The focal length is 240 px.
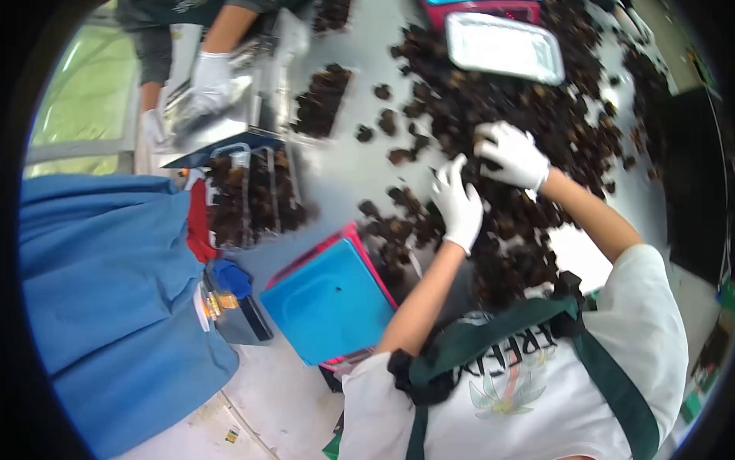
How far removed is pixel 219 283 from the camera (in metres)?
0.722

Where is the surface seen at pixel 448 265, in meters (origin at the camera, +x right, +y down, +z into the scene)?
(0.126, 0.056, 0.356)

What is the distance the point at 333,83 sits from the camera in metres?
0.486

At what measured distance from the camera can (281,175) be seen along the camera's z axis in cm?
53.9

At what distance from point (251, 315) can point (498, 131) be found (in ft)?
2.743

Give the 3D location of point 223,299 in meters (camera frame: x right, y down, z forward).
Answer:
(-0.511, 0.241, 0.706)

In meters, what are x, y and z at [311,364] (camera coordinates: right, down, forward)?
(-0.148, 0.343, 0.531)

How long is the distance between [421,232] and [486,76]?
0.363m

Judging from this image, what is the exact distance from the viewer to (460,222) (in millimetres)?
377

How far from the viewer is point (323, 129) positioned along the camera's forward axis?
0.515 metres

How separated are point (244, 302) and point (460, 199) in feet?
2.340

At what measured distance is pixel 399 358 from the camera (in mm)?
272

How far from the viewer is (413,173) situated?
49.6 cm

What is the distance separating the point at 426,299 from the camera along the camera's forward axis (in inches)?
13.84

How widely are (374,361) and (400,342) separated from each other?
0.055m

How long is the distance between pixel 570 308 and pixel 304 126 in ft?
1.969

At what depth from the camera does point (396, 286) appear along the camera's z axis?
1.730 ft
